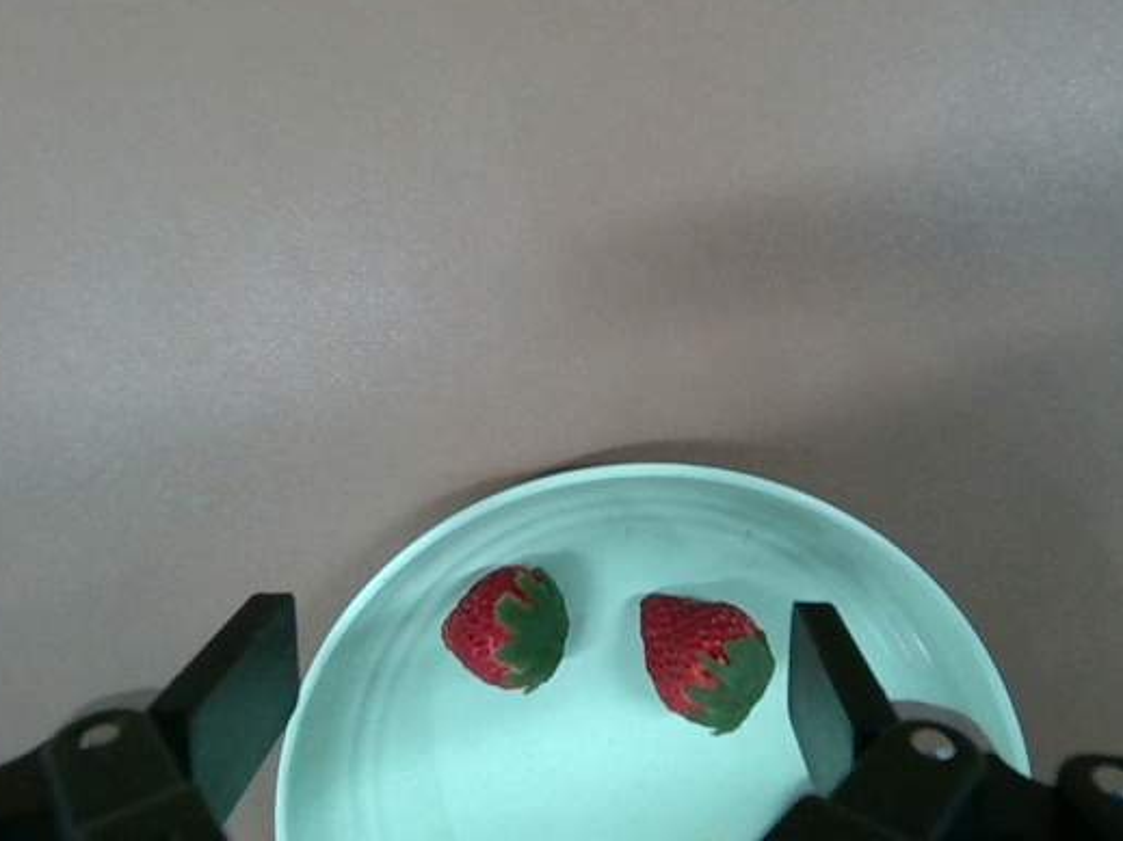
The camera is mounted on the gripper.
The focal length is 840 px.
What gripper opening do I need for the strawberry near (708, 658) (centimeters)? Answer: 3.5 centimeters.
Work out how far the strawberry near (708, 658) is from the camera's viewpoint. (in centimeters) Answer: 21.2 centimeters.
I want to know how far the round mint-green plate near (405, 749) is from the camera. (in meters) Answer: 0.238 meters.
